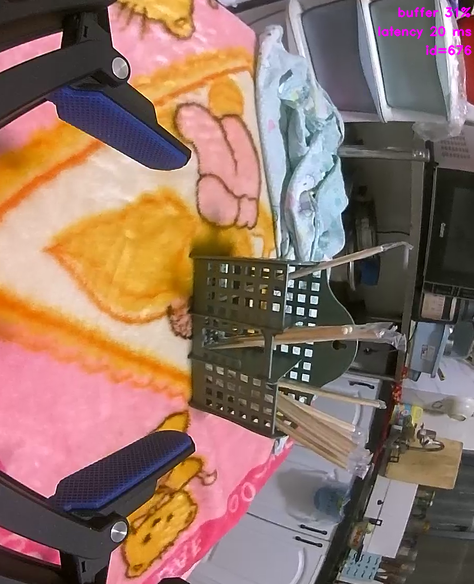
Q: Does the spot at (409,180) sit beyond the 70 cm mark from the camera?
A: yep
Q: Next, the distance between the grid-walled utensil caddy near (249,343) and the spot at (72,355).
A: about 16.2 cm
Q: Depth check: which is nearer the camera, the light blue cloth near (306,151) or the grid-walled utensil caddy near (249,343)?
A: the grid-walled utensil caddy
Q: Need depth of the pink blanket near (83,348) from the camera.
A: about 22.5 cm
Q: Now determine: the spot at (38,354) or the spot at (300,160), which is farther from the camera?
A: the spot at (300,160)
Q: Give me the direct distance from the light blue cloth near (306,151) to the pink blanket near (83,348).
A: about 40.4 cm
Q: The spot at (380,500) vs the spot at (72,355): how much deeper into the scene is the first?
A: about 123.9 cm
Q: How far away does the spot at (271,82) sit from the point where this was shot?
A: about 37.6 cm
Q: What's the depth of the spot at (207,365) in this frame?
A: about 33.4 cm
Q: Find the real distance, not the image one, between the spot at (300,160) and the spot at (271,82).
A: about 13.0 cm
